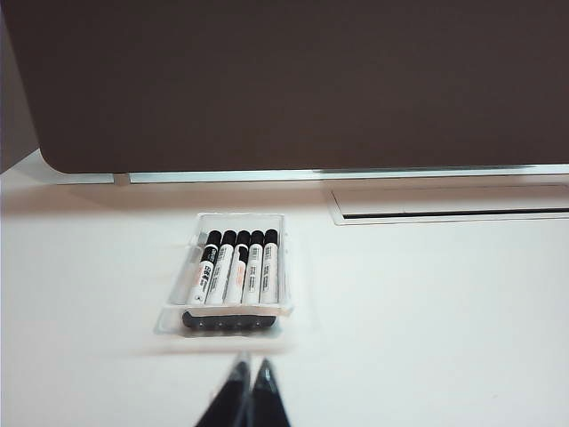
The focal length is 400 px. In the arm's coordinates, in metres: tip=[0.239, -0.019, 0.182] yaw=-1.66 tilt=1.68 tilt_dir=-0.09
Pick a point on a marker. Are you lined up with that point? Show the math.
Marker: pixel (198, 291)
Spot straight below the gripper: below the picture
Gap right in the picture ≈ -0.077 m
Gap up in the picture ≈ 0.232 m
Picture right, in the arm's axes = (cos(yaw), sin(yaw)) = (cos(-1.66), sin(-1.66)) = (-0.089, -0.996)
Picture up, in the arm's axes = (-sin(yaw), cos(yaw)) = (0.996, -0.089)
Move = gap right × picture right + gap up × picture up = -0.077 × (-0.089, -0.996) + 0.232 × (0.996, -0.089) = (0.238, 0.056) m
Target = tip + move = (0.239, -0.019) + (0.238, 0.056) = (0.477, 0.037) m
Length of the move = √(0.238² + 0.056²) = 0.244 m
Lined up (within 0.02 m)? 0.244 ≥ 0.02, so no
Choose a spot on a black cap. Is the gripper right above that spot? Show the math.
Black cap: pixel (229, 235)
Spot straight below the gripper: below the picture
Gap right in the picture ≈ -0.064 m
Gap up in the picture ≈ 0.335 m
Picture right, in the arm's axes = (cos(yaw), sin(yaw)) = (cos(-1.66), sin(-1.66)) = (-0.089, -0.996)
Picture up, in the arm's axes = (-sin(yaw), cos(yaw)) = (0.996, -0.089)
Move = gap right × picture right + gap up × picture up = -0.064 × (-0.089, -0.996) + 0.335 × (0.996, -0.089) = (0.339, 0.034) m
Target = tip + move = (0.239, -0.019) + (0.339, 0.034) = (0.578, 0.015) m
Length of the move = √(0.339² + 0.034²) = 0.341 m
Lined up (within 0.02 m)? 0.341 ≥ 0.02, so no
